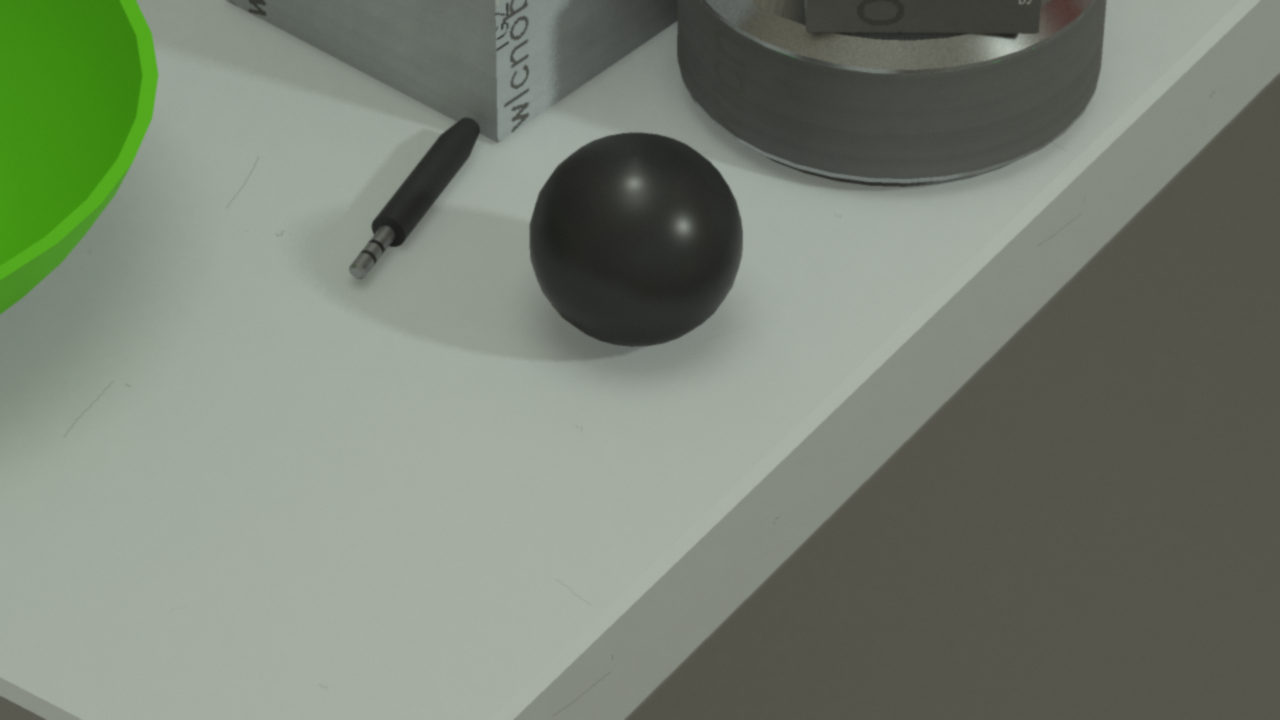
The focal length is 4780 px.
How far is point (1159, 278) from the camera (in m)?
2.345
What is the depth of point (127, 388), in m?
0.885
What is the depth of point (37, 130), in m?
0.922
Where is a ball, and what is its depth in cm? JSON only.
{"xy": [636, 239], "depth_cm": 86.8}
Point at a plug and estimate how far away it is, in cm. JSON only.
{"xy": [418, 193], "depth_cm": 92.1}
